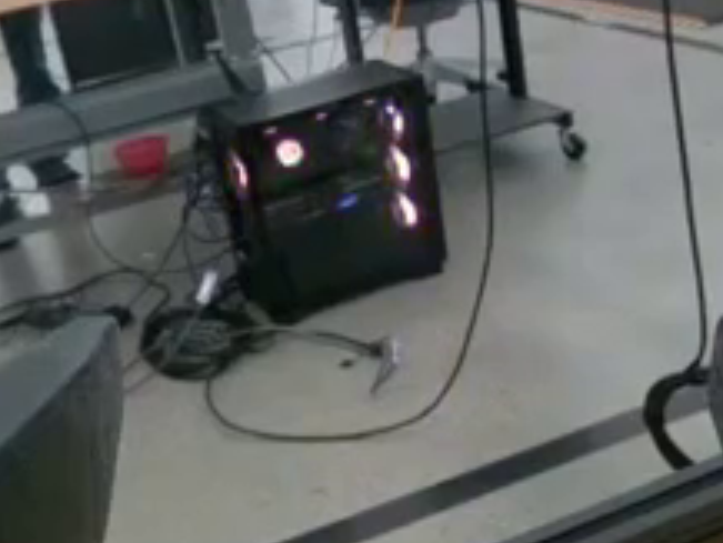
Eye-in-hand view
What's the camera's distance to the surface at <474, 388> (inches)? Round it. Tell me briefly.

From the viewpoint of this photo, the surface at <474, 388> is 77 in away.

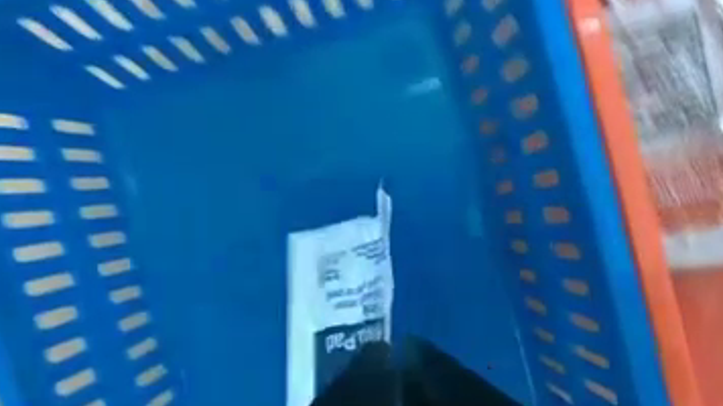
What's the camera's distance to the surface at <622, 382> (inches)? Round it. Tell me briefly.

From the viewpoint of this photo, the surface at <622, 382> is 4 in away.

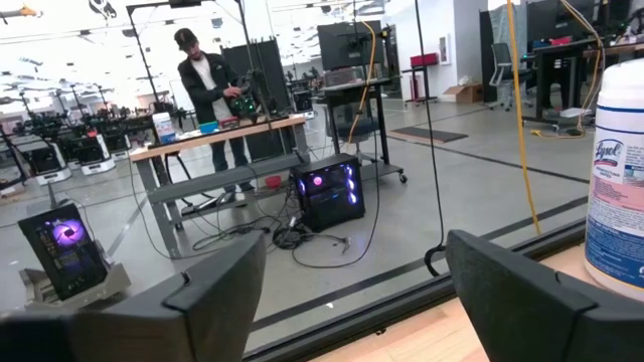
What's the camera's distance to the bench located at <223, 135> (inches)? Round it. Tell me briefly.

From the viewpoint of this photo, the bench located at <223, 135> is 66 in away.

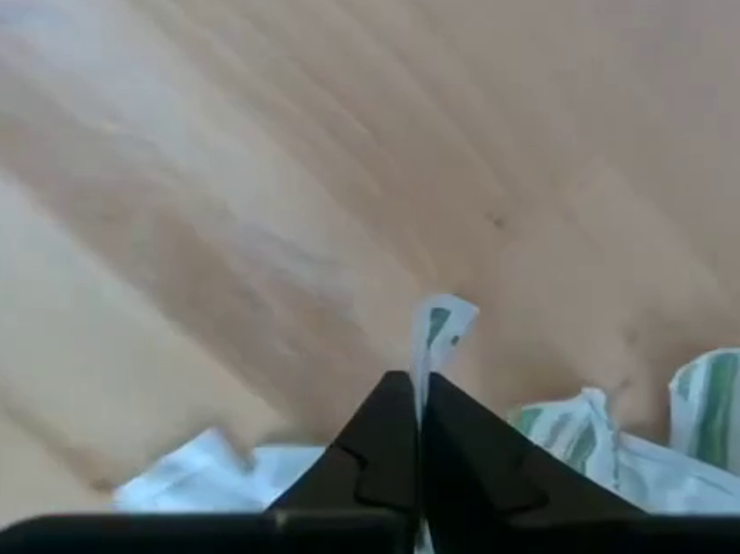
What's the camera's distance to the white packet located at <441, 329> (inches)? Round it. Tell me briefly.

From the viewpoint of this photo, the white packet located at <441, 329> is 5 in away.

